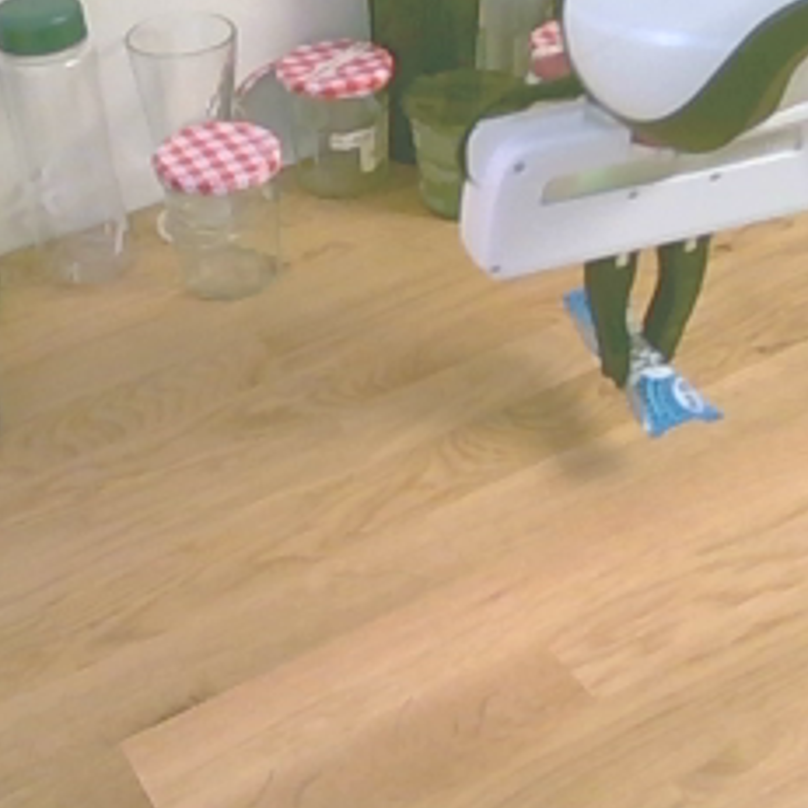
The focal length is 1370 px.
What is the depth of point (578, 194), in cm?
66.1
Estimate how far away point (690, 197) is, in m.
0.679
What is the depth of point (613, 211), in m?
0.670
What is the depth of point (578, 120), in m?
0.649
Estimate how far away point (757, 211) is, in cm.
69.6
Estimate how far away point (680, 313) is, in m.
0.733
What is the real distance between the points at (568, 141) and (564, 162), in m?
0.010
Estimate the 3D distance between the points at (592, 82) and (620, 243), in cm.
19.1
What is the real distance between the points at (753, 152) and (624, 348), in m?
0.124
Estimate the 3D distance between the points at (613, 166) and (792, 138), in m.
0.097
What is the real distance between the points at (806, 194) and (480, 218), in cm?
17.6
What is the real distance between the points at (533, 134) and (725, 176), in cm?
10.8
